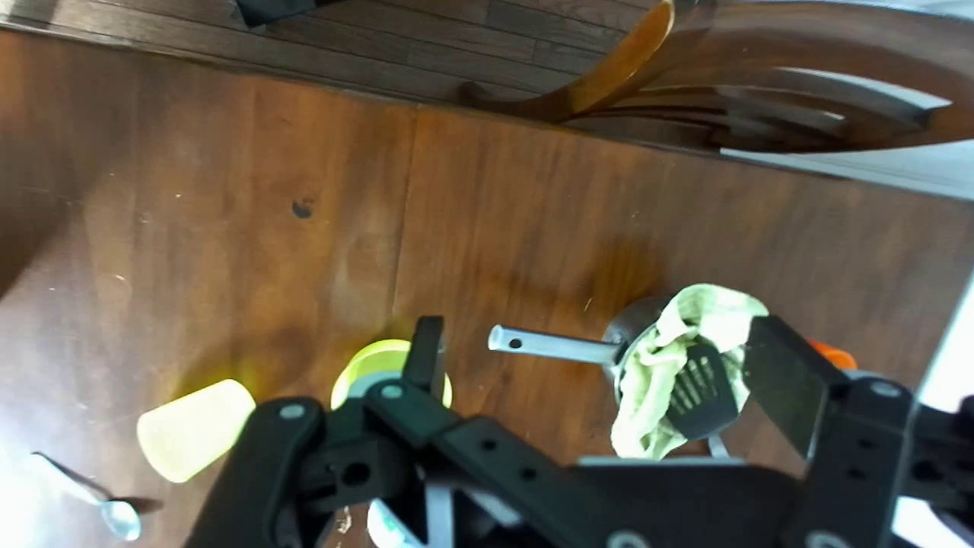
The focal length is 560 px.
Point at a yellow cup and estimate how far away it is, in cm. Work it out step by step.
Location: (187, 431)
Endpoints: (180, 397), (217, 457)
Size in the image = sqrt((217 - 180)**2 + (457 - 397)**2) = 70 px
Physical size ~ 7.1 cm
Depth = focal length * physical size / size in the image = 560 * 7.1 / 70 = 56.8 cm
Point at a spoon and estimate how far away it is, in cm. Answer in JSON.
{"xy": [119, 516], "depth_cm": 59.4}
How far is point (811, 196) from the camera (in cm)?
65.9
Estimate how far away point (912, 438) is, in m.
0.101
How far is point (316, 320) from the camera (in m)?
0.574
